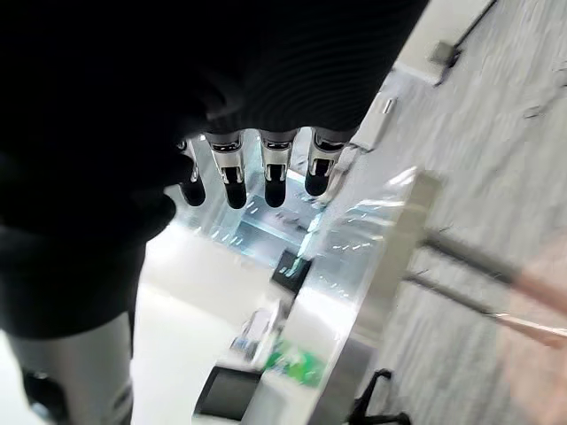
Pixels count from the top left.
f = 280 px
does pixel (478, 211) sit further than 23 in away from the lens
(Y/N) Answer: Y
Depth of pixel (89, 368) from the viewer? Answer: 2.5 in
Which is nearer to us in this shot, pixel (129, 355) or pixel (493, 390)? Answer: pixel (129, 355)
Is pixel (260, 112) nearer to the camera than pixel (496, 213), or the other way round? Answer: pixel (260, 112)
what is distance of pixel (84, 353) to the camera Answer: 2.4 in
